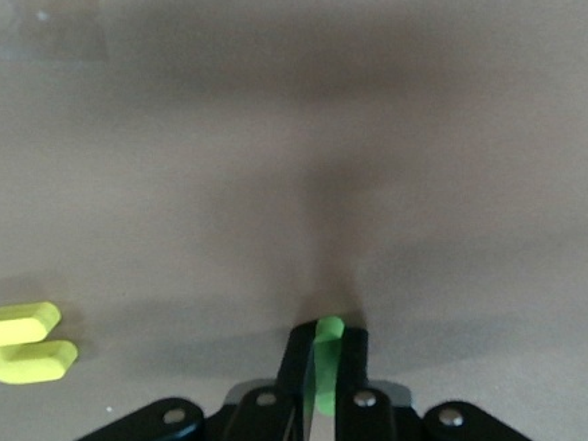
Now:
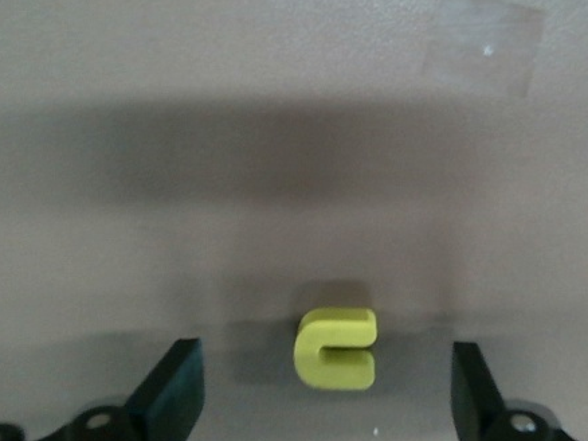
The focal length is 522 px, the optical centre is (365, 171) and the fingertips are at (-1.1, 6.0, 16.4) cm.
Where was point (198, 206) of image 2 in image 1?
out of view
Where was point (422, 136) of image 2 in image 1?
[15, 122]
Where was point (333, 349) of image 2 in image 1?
[18, 346]
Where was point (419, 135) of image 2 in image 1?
[12, 121]
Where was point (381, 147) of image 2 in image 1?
out of view
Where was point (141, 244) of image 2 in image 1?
out of view
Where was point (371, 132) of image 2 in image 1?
out of view
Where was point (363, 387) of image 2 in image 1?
[58, 378]
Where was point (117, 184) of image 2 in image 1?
out of view
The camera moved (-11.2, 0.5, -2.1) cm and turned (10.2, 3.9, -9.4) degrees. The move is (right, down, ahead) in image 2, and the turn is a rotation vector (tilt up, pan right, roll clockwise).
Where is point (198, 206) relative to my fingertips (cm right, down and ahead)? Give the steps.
Same point in image 1: out of view, so can't triangulate
Estimated depth ≈ 15.0 cm
Right of the camera = (x - centre x) × depth / focal length = (198 - 365) × 15.0 / 522 = -4.8 cm
Down from the camera = (y - centre y) × depth / focal length = (206 - 171) × 15.0 / 522 = 1.0 cm
Offset = (right, down, depth) - fingertips = (-4.8, 1.0, 15.0) - (-1.1, 6.0, 16.4) = (-3.7, -5.0, -1.4) cm
Would the fingertips close on that exact spot? no
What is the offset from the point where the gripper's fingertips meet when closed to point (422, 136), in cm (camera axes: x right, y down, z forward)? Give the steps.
Same point in image 1: (15, 122)
Lens distortion: small
With the camera's turn undone = (15, 122) rotated by (-10.2, -3.9, 9.4) degrees = (-29, 153)
Disparity in x = -29 - 422 = -451 px
Pixels from centre = -29 - 365 = -394 px
Depth = (focal length × move right - pixels from centre × move ahead) / disparity = (522 × (-11.2) - (-394) × (-2.1)) / (-451) = (-5846.4 - 827.4) / (-451) = -6673.8 / (-451) = 14.8 cm
Right of the camera = (x - centre x) × depth / focal length = (422 - 365) × 14.8 / 522 = 1.6 cm
Down from the camera = (y - centre y) × depth / focal length = (136 - 171) × 14.8 / 522 = -1.0 cm
Offset = (right, down, depth) - fingertips = (1.6, -1.0, 14.8) - (-1.1, 6.0, 16.4) = (2.7, -7.0, -1.6) cm
Would the fingertips close on that exact spot? no
